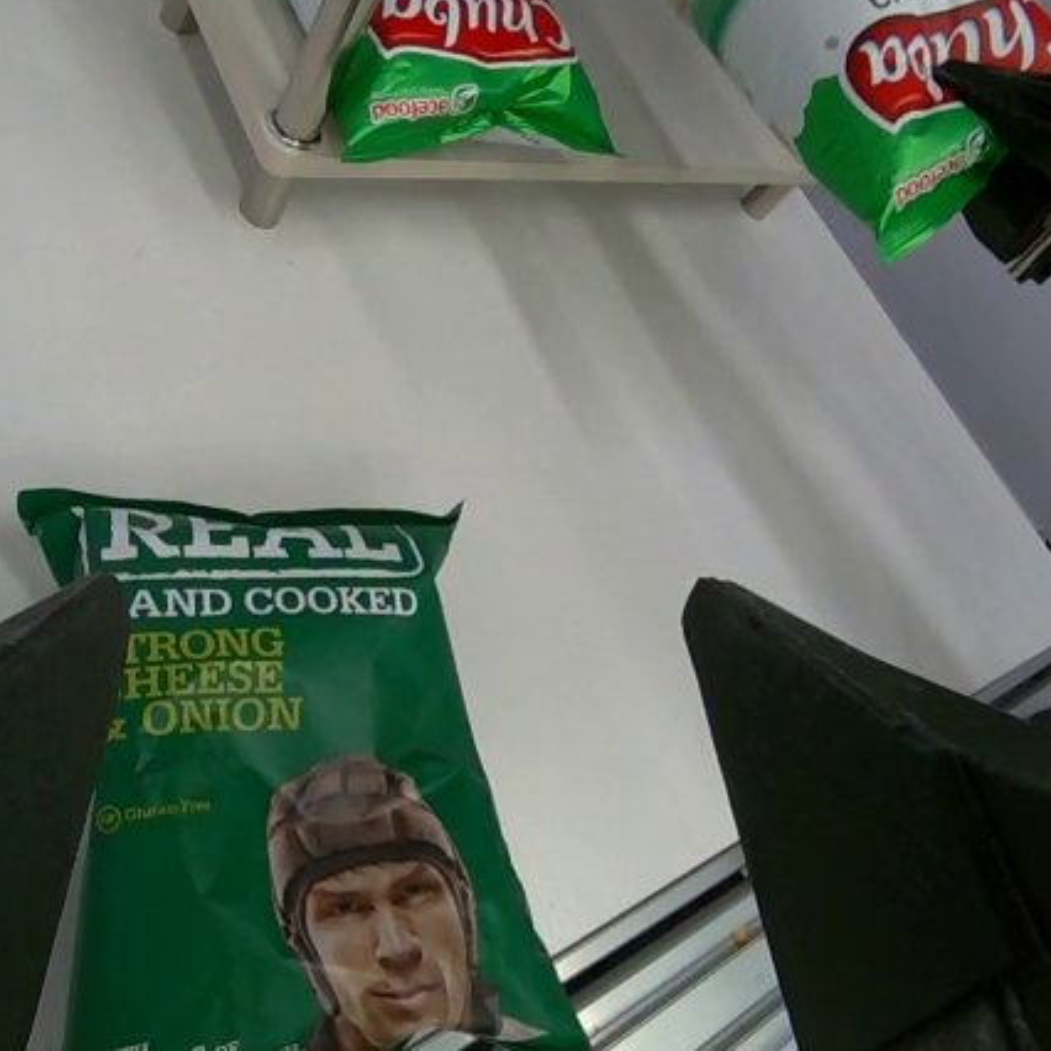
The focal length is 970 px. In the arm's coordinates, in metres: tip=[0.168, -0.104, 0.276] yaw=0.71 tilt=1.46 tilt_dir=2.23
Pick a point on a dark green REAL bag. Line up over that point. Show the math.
Dark green REAL bag: pixel (304, 889)
Spot straight below the gripper: (144, 846)
Gap right in the image ≈ 0.055 m
Gap up in the image ≈ -0.009 m
Image right, in the arm's axes = (cos(yaw), sin(yaw)) = (cos(0.71), sin(0.71)) = (0.758, 0.652)
Image up, in the arm's axes = (-sin(yaw), cos(yaw)) = (-0.652, 0.758)
Move = gap right × image right + gap up × image up = 0.055 × (0.758, 0.652) + (-0.009) × (-0.652, 0.758) = (0.048, 0.029) m
Target = tip + move = (0.168, -0.104) + (0.048, 0.029) = (0.216, -0.075) m
Distance to move = √(0.048² + 0.029²) = 0.056 m
Already lined up (within 0.02 m)? 0.056 ≥ 0.02, so no
